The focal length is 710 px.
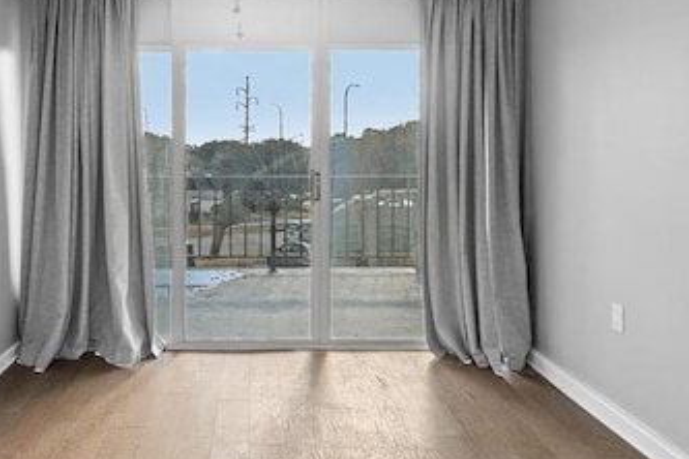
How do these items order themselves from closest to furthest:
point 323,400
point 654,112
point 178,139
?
point 654,112, point 323,400, point 178,139

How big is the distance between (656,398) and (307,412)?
1.49m

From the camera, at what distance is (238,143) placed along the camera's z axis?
4.33 m

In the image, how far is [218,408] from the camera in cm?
345

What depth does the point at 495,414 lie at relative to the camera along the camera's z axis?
351 centimetres

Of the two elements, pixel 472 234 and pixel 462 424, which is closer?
pixel 462 424

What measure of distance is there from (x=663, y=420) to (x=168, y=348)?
266 centimetres

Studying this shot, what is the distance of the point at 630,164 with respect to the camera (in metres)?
3.24

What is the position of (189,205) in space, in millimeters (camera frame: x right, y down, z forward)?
(-961, -150, 4318)

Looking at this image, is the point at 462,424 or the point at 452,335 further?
the point at 452,335

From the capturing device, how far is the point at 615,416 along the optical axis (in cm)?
340

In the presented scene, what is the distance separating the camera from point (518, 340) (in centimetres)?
425

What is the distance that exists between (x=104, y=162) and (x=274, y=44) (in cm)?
125

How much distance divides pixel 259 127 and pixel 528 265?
180cm

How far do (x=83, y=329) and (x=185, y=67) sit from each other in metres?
1.67

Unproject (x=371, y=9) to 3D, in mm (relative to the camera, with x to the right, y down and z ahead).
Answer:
(160, -1354, 4296)

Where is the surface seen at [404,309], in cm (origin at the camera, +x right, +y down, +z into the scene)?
(36, 48, 452)

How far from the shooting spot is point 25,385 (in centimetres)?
367

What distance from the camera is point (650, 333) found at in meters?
3.15

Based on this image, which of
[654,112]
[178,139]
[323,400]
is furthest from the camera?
[178,139]

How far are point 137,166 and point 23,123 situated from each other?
0.73 metres

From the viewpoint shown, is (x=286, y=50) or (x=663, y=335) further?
(x=286, y=50)

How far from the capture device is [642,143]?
3.14m
